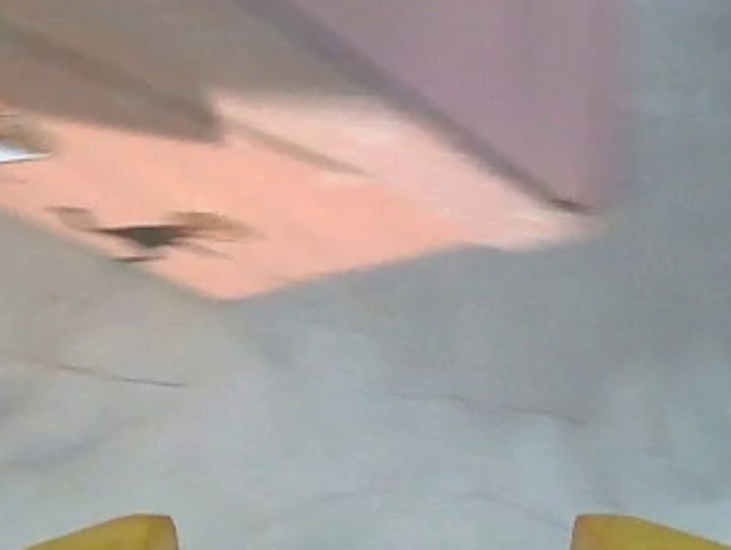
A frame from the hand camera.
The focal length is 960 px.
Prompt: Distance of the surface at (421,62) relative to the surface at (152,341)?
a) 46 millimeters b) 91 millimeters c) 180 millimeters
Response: b) 91 millimeters

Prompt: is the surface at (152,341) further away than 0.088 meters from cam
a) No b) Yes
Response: b) Yes

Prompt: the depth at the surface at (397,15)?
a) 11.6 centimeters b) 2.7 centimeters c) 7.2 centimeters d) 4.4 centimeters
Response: a) 11.6 centimeters

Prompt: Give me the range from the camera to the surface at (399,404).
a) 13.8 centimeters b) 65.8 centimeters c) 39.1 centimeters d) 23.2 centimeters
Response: d) 23.2 centimeters

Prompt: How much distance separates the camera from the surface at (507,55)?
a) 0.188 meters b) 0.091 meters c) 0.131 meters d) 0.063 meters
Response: c) 0.131 meters

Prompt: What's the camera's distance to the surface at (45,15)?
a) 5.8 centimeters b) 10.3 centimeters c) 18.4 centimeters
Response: b) 10.3 centimeters

